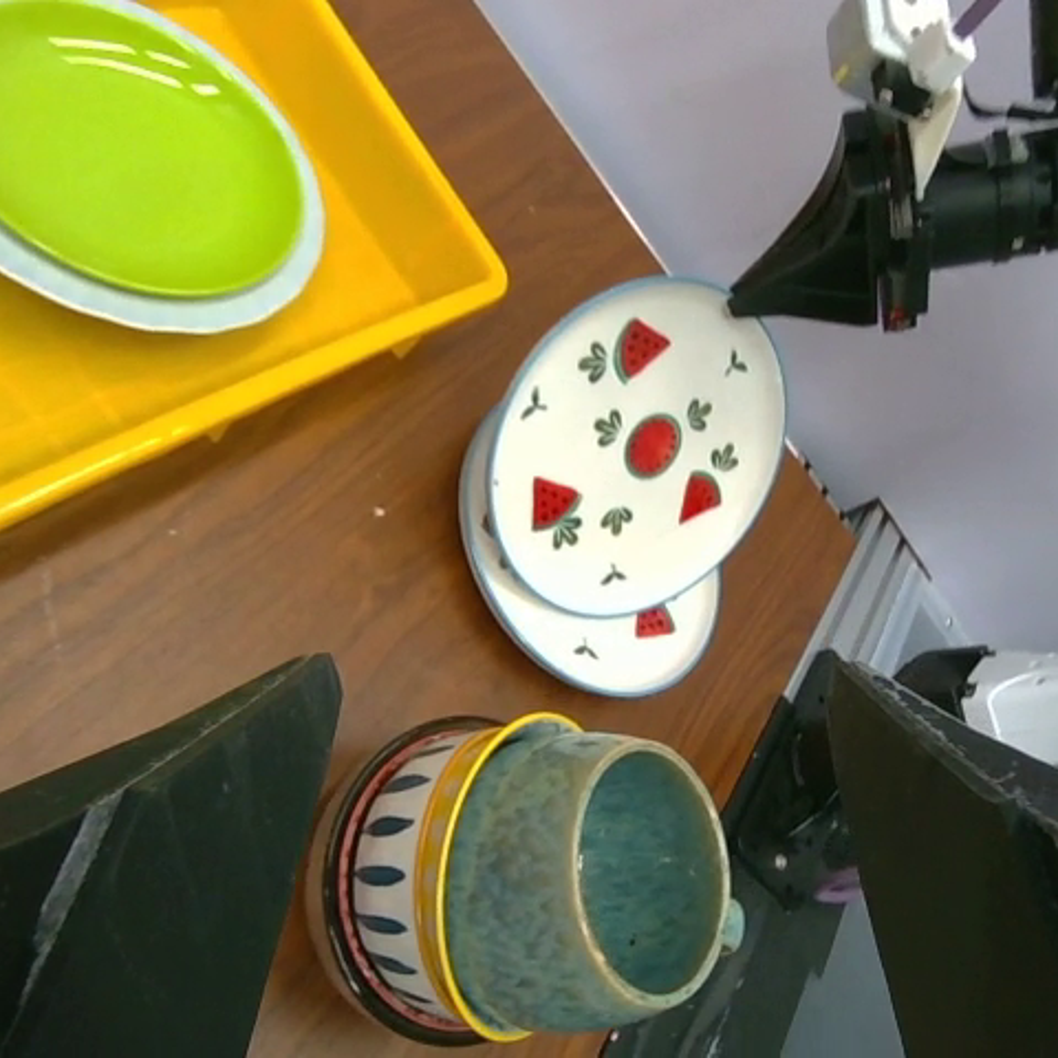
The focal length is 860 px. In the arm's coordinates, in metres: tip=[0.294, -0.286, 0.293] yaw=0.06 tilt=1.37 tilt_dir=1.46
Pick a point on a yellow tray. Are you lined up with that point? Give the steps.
Yellow tray: at (36, 397)
Going straight down, the gripper lands at: (162, 842)
Gap right in the picture ≈ -0.090 m
Gap up in the picture ≈ 0.173 m
Picture right, in the arm's axes = (cos(yaw), sin(yaw)) = (cos(0.06), sin(0.06)) = (0.998, 0.060)
Picture up, in the arm's axes = (-sin(yaw), cos(yaw)) = (-0.060, 0.998)
Move = gap right * picture right + gap up * picture up = -0.090 * (0.998, 0.060) + 0.173 * (-0.060, 0.998) = (-0.100, 0.167) m
Goal = tip + move = (0.294, -0.286) + (-0.100, 0.167) = (0.194, -0.119) m
Distance to move = sqrt((-0.100)^2 + 0.167^2) = 0.195 m
Lined up (within 0.02 m)? 0.195 >= 0.02, so no
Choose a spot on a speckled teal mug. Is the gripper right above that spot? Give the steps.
Speckled teal mug: at (556, 935)
Going straight down, the gripper lands at: (162, 842)
Gap right in the picture ≈ 0.090 m
Gap up in the picture ≈ -0.035 m
Picture right, in the arm's axes = (cos(yaw), sin(yaw)) = (cos(0.06), sin(0.06)) = (0.998, 0.060)
Picture up, in the arm's axes = (-sin(yaw), cos(yaw)) = (-0.060, 0.998)
Move = gap right * picture right + gap up * picture up = 0.090 * (0.998, 0.060) + (-0.035) * (-0.060, 0.998) = (0.092, -0.030) m
Goal = tip + move = (0.294, -0.286) + (0.092, -0.030) = (0.386, -0.316) m
Distance to move = sqrt(0.092^2 + (-0.030)^2) = 0.097 m
Lined up (within 0.02 m)? 0.097 >= 0.02, so no
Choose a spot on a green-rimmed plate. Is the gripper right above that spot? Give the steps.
Green-rimmed plate: at (91, 131)
Going straight down, the gripper lands at: (162, 842)
Gap right in the picture ≈ -0.106 m
Gap up in the picture ≈ 0.294 m
Picture right, in the arm's axes = (cos(yaw), sin(yaw)) = (cos(0.06), sin(0.06)) = (0.998, 0.060)
Picture up, in the arm's axes = (-sin(yaw), cos(yaw)) = (-0.060, 0.998)
Move = gap right * picture right + gap up * picture up = -0.106 * (0.998, 0.060) + 0.294 * (-0.060, 0.998) = (-0.123, 0.287) m
Goal = tip + move = (0.294, -0.286) + (-0.123, 0.287) = (0.171, 0.001) m
Distance to move = sqrt((-0.123)^2 + 0.287^2) = 0.312 m
Lined up (within 0.02 m)? 0.312 >= 0.02, so no
